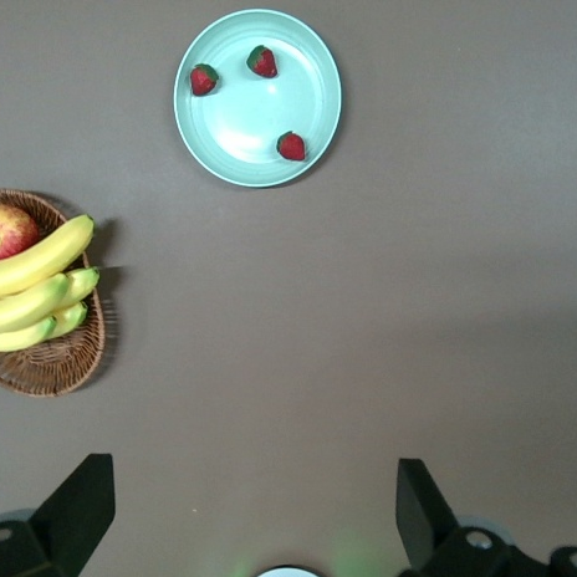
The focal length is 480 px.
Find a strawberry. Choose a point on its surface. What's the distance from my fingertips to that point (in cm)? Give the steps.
Where the fingertips would meet: at (255, 485), depth ≈ 16.4 cm
Strawberry: at (261, 62), depth ≈ 55.0 cm
Ahead = object depth − fingertip depth = 55.0 − 16.4 = 38.6 cm
Right of the fingertips ≈ -1.8 cm
Down from the fingertips ≈ -33.9 cm
Total distance = √(ahead² + right² + down²) = √(38.6² + (-1.8)² + (-33.9)²) = 51.4 cm
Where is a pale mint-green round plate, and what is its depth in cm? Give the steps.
Pixel: (230, 127)
Opposite edges: (174, 97), (341, 97)
Size in pixels = 341 − 174 = 167 px
True size ≈ 19.8 cm
Distance = focal length × true size ÷ size in pixels = 480 × 19.8 ÷ 167 = 56.9 cm
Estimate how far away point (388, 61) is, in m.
0.568
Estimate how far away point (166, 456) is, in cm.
69.5
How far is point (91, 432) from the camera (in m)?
0.696
